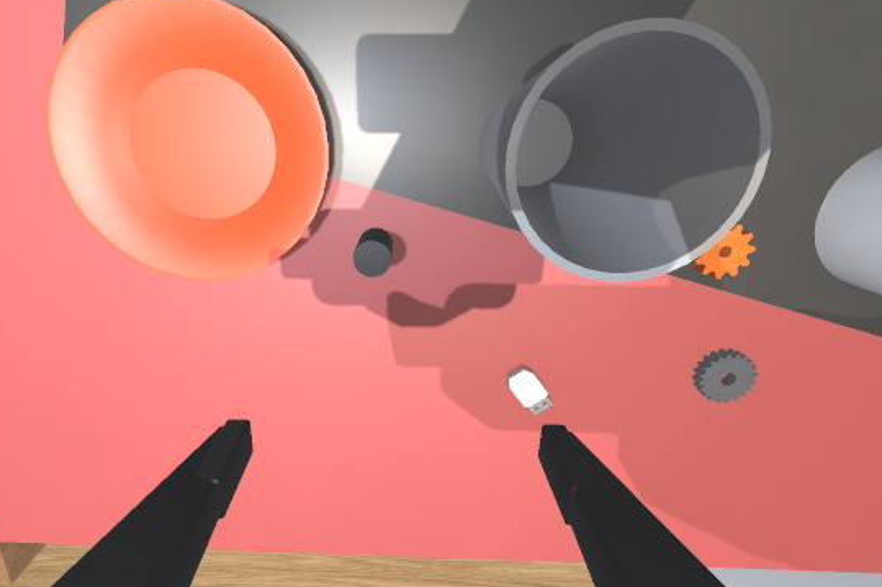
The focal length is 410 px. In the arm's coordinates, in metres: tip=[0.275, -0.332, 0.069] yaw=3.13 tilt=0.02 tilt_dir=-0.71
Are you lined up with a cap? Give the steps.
Cap: at (373, 252)
Spot straight below the gripper: (401, 266)
Gap right in the picture: about -0.014 m
Gap up in the picture: about 0.017 m
Picture right, in the arm's axes = (cos(yaw), sin(yaw)) = (cos(3.13), sin(3.13)) = (-1.000, 0.012)
Picture up, in the arm's axes = (-sin(yaw), cos(yaw)) = (-0.012, -1.000)
Move = gap right * picture right + gap up * picture up = -0.014 * (-1.000, 0.012) + 0.017 * (-0.012, -1.000) = (0.014, -0.017) m
Target = tip + move = (0.275, -0.332) + (0.014, -0.017) = (0.289, -0.349) m
Distance to move = sqrt(0.014^2 + (-0.017)^2) = 0.022 m
Lined up (within 0.02 m)? 0.022 >= 0.02, so no
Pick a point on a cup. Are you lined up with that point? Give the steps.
Cup: at (632, 149)
Spot straight below the gripper: (401, 266)
Gap right in the picture: about 0.096 m
Gap up in the picture: about 0.074 m
Picture right, in the arm's axes = (cos(yaw), sin(yaw)) = (cos(3.13), sin(3.13)) = (-1.000, 0.012)
Picture up, in the arm's axes = (-sin(yaw), cos(yaw)) = (-0.012, -1.000)
Move = gap right * picture right + gap up * picture up = 0.096 * (-1.000, 0.012) + 0.074 * (-0.012, -1.000) = (-0.097, -0.073) m
Target = tip + move = (0.275, -0.332) + (-0.097, -0.073) = (0.178, -0.405) m
Distance to move = sqrt((-0.097)^2 + (-0.073)^2) = 0.121 m
Lined up (within 0.02 m)? 0.121 >= 0.02, so no
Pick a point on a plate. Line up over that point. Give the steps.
Plate: at (187, 134)
Spot straight below the gripper: (401, 266)
Gap right in the picture: about -0.118 m
Gap up in the picture: about 0.075 m
Picture right, in the arm's axes = (cos(yaw), sin(yaw)) = (cos(3.13), sin(3.13)) = (-1.000, 0.012)
Picture up, in the arm's axes = (-sin(yaw), cos(yaw)) = (-0.012, -1.000)
Move = gap right * picture right + gap up * picture up = -0.118 * (-1.000, 0.012) + 0.075 * (-0.012, -1.000) = (0.117, -0.076) m
Target = tip + move = (0.275, -0.332) + (0.117, -0.076) = (0.392, -0.408) m
Distance to move = sqrt(0.117^2 + (-0.076)^2) = 0.140 m
Lined up to begin with (within 0.02 m)? 0.140 >= 0.02, so no
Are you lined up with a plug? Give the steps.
Plug: at (529, 389)
Spot straight below the gripper: (401, 266)
Gap right in the picture: about 0.083 m
Gap up in the picture: about -0.078 m
Picture right, in the arm's axes = (cos(yaw), sin(yaw)) = (cos(3.13), sin(3.13)) = (-1.000, 0.012)
Picture up, in the arm's axes = (-sin(yaw), cos(yaw)) = (-0.012, -1.000)
Move = gap right * picture right + gap up * picture up = 0.083 * (-1.000, 0.012) + (-0.078) * (-0.012, -1.000) = (-0.082, 0.079) m
Target = tip + move = (0.275, -0.332) + (-0.082, 0.079) = (0.193, -0.253) m
Distance to move = sqrt((-0.082)^2 + 0.079^2) = 0.114 m
Lined up (within 0.02 m)? 0.114 >= 0.02, so no
